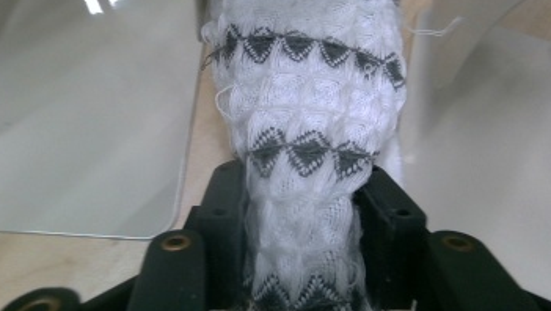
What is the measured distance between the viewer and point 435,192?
134 mm

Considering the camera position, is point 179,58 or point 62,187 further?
point 179,58

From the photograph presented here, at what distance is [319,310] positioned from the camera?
74 millimetres

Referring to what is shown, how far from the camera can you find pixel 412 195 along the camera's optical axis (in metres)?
0.132

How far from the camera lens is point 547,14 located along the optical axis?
19.2cm

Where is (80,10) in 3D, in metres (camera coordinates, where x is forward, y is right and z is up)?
(0.154, -0.089, 0.067)

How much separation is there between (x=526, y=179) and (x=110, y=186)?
0.163 metres

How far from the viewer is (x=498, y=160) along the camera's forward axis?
5.69 inches

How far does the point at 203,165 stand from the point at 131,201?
0.028 m

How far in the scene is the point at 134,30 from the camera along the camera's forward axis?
15.2cm

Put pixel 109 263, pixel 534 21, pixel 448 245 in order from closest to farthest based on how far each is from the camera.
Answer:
pixel 448 245 → pixel 109 263 → pixel 534 21

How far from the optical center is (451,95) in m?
0.158

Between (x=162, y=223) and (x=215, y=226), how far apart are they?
2.04 inches

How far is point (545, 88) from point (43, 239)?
22.1 centimetres

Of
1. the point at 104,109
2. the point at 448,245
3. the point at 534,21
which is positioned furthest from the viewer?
the point at 534,21

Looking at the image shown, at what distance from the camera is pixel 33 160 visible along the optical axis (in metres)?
0.120

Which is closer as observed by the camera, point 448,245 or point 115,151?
point 448,245

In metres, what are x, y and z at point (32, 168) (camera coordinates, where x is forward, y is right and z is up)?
(0.119, -0.088, -0.005)

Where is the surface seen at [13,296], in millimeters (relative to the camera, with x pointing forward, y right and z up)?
(100, -81, -44)

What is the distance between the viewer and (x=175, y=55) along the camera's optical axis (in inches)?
5.82

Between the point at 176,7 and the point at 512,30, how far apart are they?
0.561ft

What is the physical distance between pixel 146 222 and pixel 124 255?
0.013 metres

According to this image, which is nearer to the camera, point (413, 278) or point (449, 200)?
point (413, 278)
